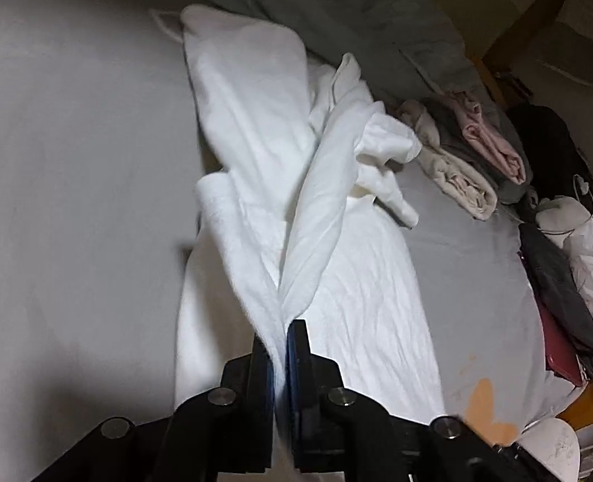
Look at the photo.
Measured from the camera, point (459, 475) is 5.2 cm away.
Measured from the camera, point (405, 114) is 55.0 cm away.
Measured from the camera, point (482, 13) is 99.5 cm away.
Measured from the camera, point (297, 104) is 32.4 cm away.
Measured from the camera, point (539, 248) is 56.3 cm away.
